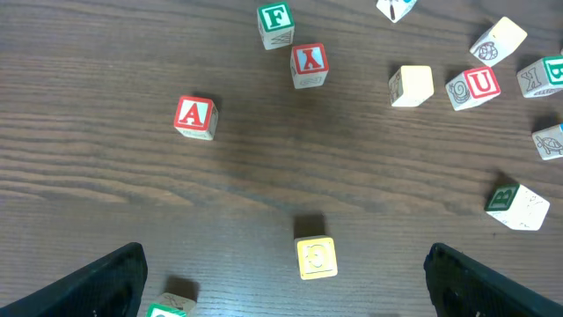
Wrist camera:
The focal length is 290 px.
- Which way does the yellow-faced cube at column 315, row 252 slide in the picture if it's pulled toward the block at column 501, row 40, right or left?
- right
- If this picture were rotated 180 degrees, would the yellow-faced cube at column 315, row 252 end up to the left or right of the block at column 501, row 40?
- right
